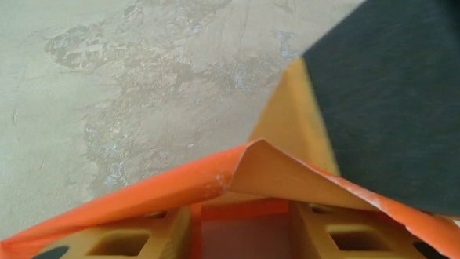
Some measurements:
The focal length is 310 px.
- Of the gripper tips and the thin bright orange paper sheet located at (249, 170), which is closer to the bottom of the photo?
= the gripper tips
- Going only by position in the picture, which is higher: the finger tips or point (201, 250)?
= the finger tips
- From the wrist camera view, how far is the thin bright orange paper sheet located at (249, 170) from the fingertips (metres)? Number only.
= 0.032
